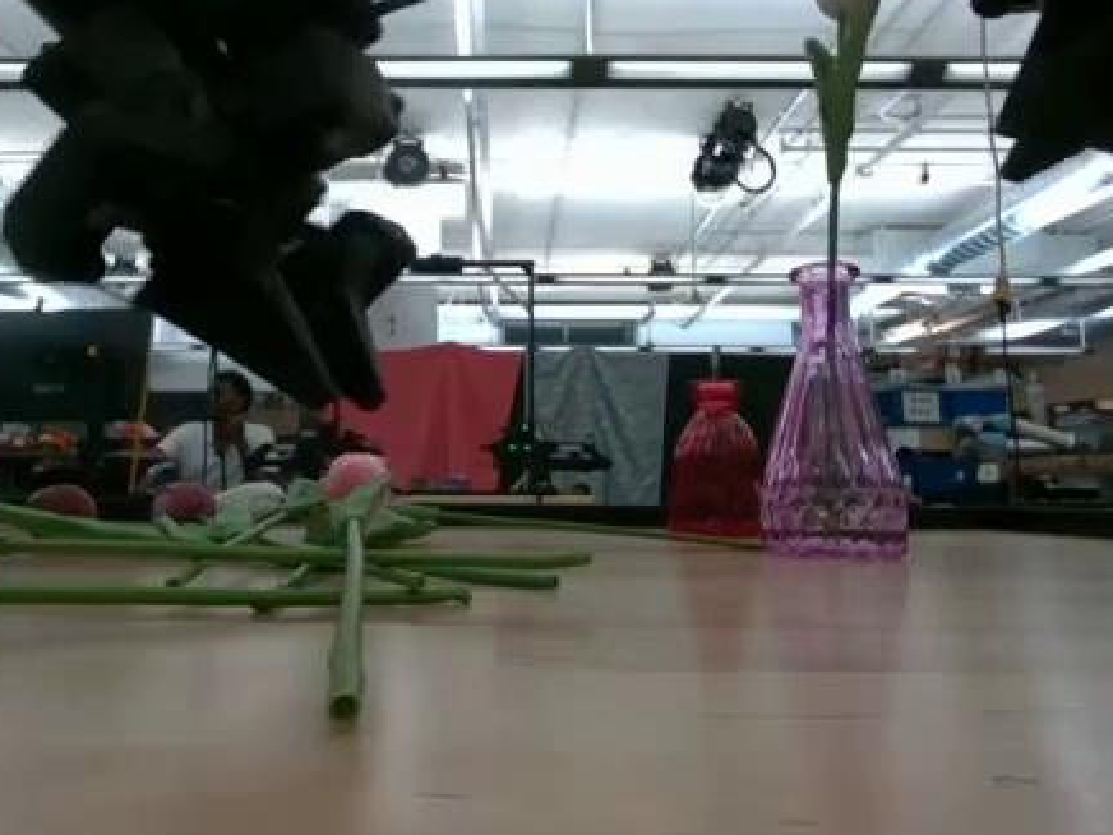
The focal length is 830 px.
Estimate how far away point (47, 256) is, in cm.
28.1
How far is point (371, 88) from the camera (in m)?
0.326
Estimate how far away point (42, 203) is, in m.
0.263
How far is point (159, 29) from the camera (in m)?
0.353
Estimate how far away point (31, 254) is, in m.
0.267
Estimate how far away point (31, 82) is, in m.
0.364
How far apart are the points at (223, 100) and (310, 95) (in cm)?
4.4
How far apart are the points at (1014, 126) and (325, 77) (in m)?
0.292
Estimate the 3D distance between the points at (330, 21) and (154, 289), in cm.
15.2
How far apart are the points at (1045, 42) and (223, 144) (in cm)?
34.6
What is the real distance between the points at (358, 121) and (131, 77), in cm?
9.9
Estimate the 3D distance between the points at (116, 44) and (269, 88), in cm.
8.6
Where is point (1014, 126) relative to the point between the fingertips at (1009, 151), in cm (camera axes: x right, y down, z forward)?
-0.8, -0.6, -1.6
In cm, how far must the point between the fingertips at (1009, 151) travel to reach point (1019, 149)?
2.0
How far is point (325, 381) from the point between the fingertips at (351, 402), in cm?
2.0
